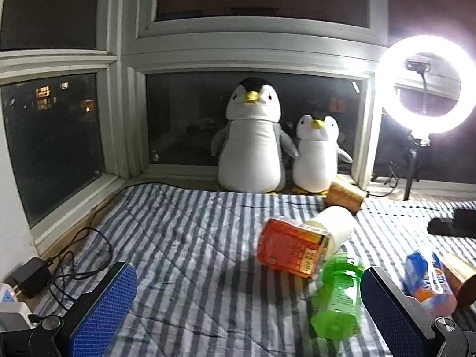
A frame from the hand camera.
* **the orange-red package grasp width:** 0.096 metres.
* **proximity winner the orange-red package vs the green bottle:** The green bottle.
